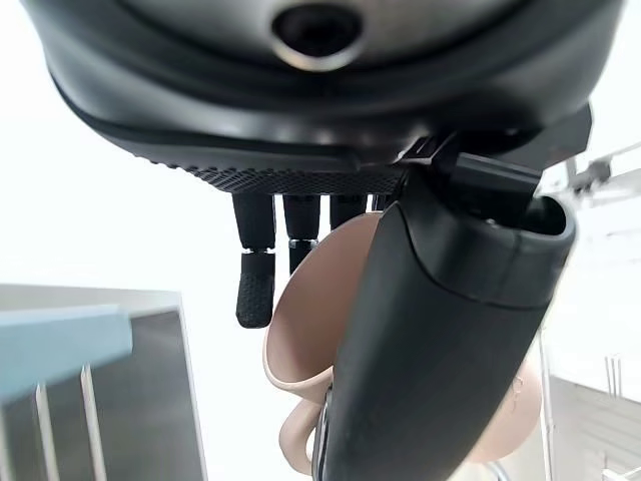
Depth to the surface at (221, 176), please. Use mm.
Roughly 81 millimetres.
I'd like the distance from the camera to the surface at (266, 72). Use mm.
Roughly 48 millimetres.
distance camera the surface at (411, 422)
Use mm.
Roughly 78 millimetres.
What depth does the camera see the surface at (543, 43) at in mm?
Roughly 41 millimetres.
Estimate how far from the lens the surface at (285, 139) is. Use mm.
Roughly 58 millimetres.
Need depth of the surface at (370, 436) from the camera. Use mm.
Roughly 84 millimetres.
